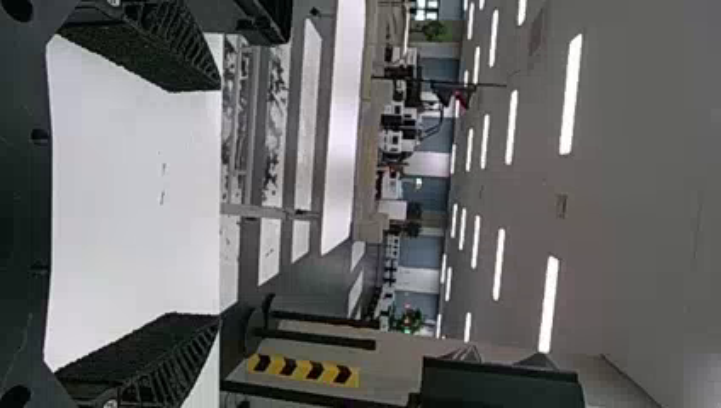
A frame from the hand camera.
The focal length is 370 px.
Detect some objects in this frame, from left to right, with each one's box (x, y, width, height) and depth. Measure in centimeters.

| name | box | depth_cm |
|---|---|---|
| yellow black striped barrier | [247, 354, 113, 34] | 255.2 |
| green plant | [422, 20, 25, 21] | 1129.0 |
| ceiling light | [493, 228, 12, 73] | 651.8 |
| ceiling light | [505, 90, 14, 75] | 631.0 |
| ceiling light | [537, 257, 22, 97] | 408.4 |
| ceiling light | [559, 34, 24, 121] | 399.4 |

